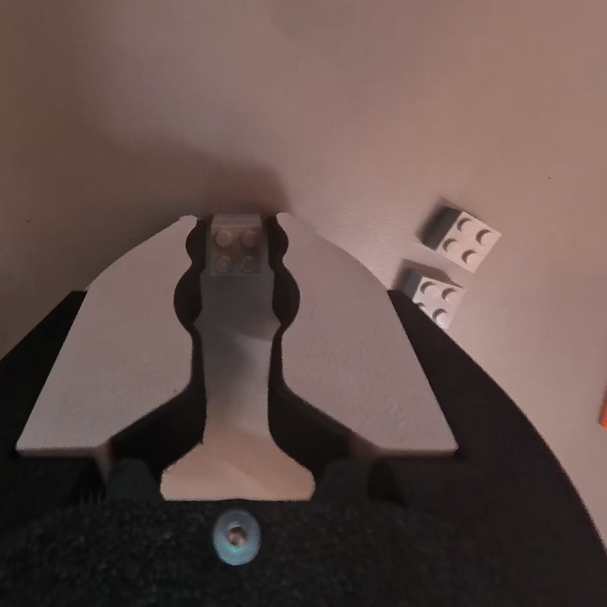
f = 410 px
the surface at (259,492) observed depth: 19 centimetres
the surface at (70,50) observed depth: 11 centimetres
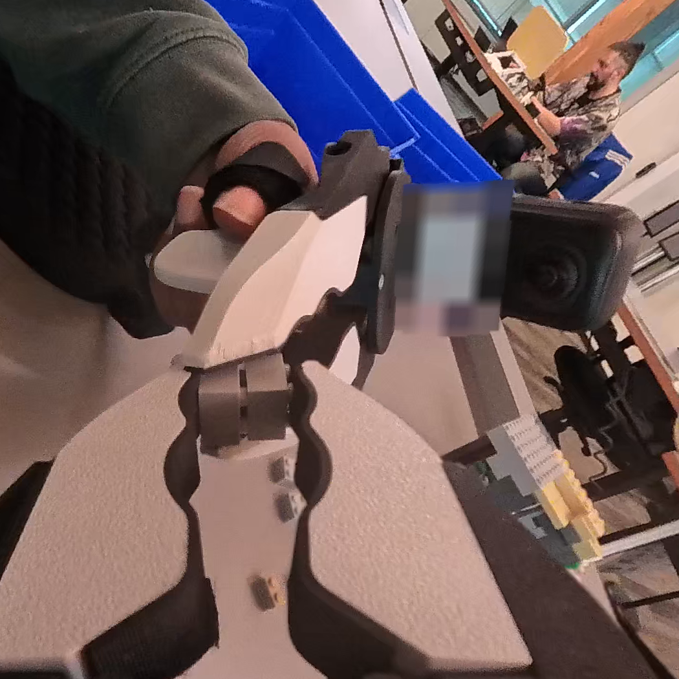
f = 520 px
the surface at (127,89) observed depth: 24 centimetres
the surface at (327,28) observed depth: 64 centimetres
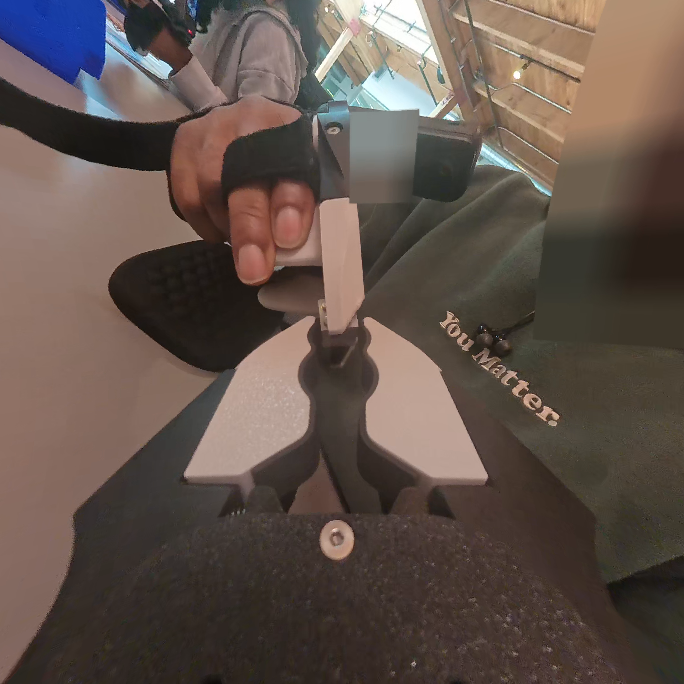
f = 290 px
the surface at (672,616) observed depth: 18 centimetres
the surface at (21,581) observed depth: 11 centimetres
